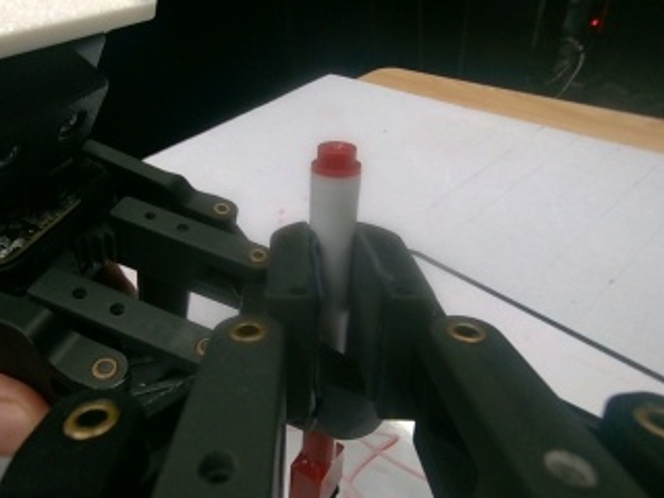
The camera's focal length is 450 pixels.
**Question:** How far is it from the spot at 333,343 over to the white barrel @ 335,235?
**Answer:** 2.9 centimeters

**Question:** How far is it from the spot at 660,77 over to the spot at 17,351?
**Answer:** 185.3 centimeters

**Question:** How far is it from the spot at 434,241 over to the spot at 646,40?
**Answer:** 160.7 centimeters

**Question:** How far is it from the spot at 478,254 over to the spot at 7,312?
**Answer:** 25.9 centimeters

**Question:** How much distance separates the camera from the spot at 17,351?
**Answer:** 7.7 centimeters

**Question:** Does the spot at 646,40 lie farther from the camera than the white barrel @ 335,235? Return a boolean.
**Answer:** true

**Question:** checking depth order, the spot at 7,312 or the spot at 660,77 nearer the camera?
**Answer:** the spot at 7,312

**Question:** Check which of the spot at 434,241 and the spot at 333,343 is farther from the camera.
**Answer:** the spot at 434,241

